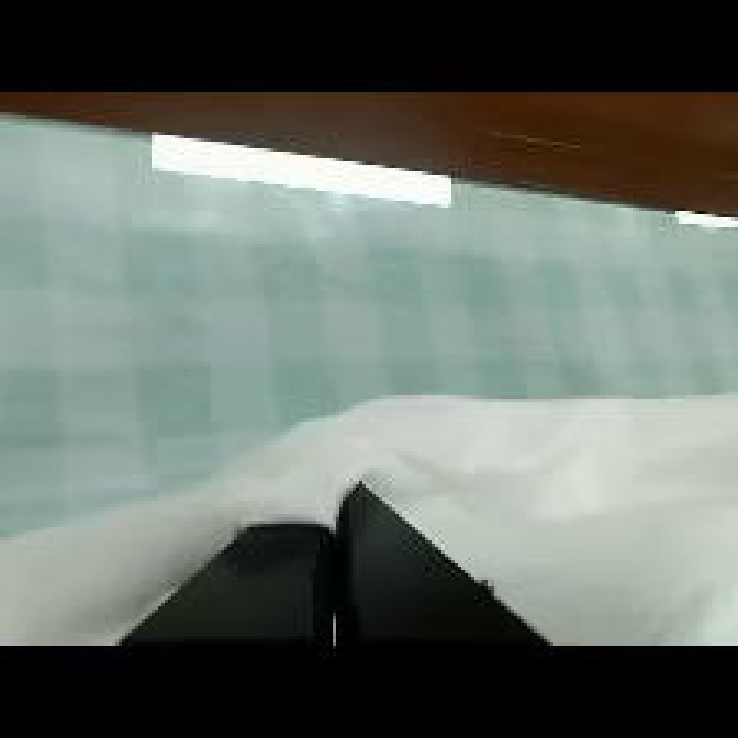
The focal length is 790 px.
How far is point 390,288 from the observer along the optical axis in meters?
0.498

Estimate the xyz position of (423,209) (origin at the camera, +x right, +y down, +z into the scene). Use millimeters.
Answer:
(54, -116, 533)

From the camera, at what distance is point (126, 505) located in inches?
14.56

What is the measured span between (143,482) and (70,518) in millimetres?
38

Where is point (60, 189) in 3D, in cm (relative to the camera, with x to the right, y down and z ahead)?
(-14.4, -9.8, 40.4)

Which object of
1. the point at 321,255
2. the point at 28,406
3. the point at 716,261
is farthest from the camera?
the point at 716,261

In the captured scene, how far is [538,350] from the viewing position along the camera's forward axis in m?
0.554

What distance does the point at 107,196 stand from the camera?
1.365 feet

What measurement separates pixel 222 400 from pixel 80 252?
10.3cm

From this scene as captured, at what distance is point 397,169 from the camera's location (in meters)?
0.534

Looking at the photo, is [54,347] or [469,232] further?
[469,232]

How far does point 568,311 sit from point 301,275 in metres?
0.223

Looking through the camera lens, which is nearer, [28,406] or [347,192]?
[28,406]

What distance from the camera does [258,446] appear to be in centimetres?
41.3

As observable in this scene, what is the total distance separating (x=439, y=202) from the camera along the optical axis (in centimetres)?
54.3

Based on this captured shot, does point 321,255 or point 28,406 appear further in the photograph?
point 321,255

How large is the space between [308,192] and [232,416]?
0.157 metres

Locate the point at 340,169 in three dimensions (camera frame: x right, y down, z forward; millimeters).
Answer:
(-2, -136, 506)

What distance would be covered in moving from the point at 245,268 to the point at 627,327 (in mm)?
322

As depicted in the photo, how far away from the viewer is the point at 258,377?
429 millimetres

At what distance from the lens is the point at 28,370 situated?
367 millimetres

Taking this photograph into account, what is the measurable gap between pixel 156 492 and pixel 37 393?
7.2 centimetres

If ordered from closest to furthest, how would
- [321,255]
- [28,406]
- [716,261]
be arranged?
[28,406], [321,255], [716,261]
